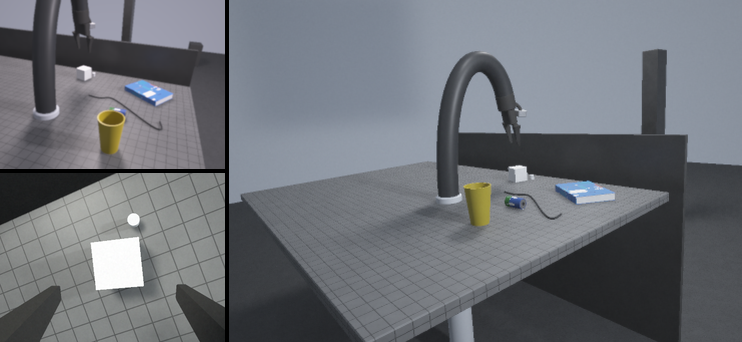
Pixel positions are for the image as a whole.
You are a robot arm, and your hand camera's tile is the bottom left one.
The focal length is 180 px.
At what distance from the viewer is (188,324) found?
0.839 feet

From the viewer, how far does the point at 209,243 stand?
0.813 ft

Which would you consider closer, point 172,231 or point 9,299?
point 172,231

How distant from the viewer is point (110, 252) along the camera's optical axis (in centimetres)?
21.0

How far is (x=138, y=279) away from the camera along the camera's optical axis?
207 millimetres

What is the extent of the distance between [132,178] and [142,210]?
1.88 inches

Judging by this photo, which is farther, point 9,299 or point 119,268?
point 9,299

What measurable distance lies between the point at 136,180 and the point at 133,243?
0.106m

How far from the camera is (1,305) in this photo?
29.5 cm

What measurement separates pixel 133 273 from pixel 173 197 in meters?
0.126

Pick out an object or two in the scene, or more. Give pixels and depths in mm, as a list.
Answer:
- cube (117, 263): 210 mm
- cap (133, 220): 242 mm

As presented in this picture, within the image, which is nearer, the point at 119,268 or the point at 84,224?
the point at 119,268

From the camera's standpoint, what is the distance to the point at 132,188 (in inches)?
10.22

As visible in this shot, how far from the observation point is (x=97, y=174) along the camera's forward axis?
0.450m

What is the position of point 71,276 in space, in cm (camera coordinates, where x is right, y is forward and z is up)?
(-6.3, 27.7, -2.9)

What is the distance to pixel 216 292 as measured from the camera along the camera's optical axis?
24.9 centimetres

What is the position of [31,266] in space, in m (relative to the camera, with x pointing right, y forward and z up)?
(-0.126, 0.285, -0.014)

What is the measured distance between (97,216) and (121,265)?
0.315 feet
